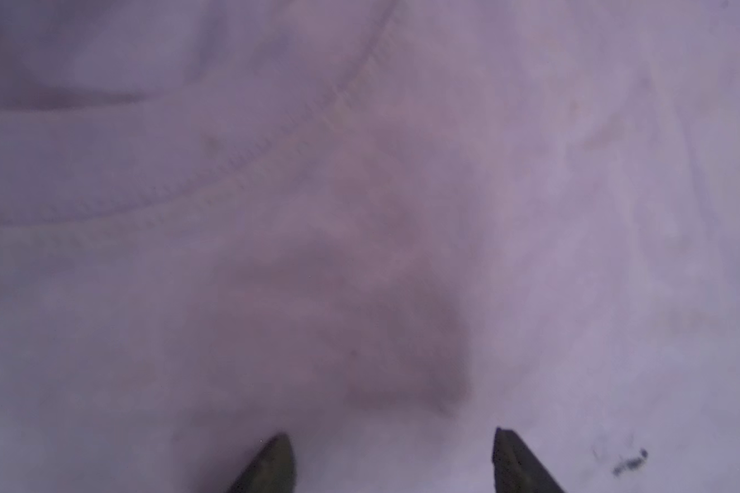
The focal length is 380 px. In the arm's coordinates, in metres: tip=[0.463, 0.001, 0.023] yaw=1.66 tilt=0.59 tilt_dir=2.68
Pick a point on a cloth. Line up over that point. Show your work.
Cloth: pixel (543, 187)
Going straight down, the gripper lands at: (370, 436)
Error right in the image: about 0.058 m
Error up in the image: about 0.068 m
Image right, in the arm's axes = (cos(yaw), sin(yaw)) = (cos(1.66), sin(1.66)) = (-0.089, 0.996)
Image up, in the arm's axes = (-sin(yaw), cos(yaw)) = (-0.996, -0.089)
Move = error right * image right + error up * image up = 0.058 * (-0.089, 0.996) + 0.068 * (-0.996, -0.089) = (-0.073, 0.052) m
Target = tip + move = (0.463, 0.001) + (-0.073, 0.052) = (0.390, 0.053) m
Length of the move = sqrt((-0.073)^2 + 0.052^2) = 0.090 m
Lined up to begin with (within 0.02 m)? 0.090 >= 0.02, so no
